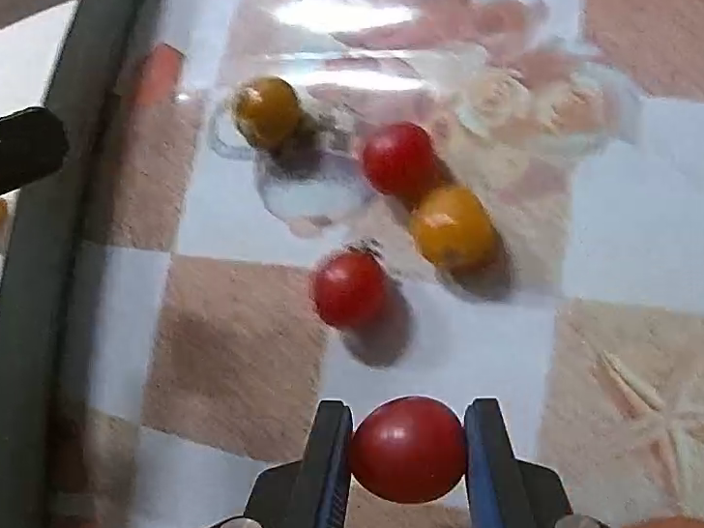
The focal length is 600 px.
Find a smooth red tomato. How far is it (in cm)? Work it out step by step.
Position in the image: (410, 446)
Edge pixels: (408, 396), (408, 503)
Apparent size = 503 - 396 = 107 px
Actual size ≈ 2.1 cm
Depth = focal length · actual size / apparent size = 600 · 2.1 / 107 = 11.8 cm
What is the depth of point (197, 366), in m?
0.19
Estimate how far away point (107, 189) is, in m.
0.22
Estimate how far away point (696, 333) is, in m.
0.15
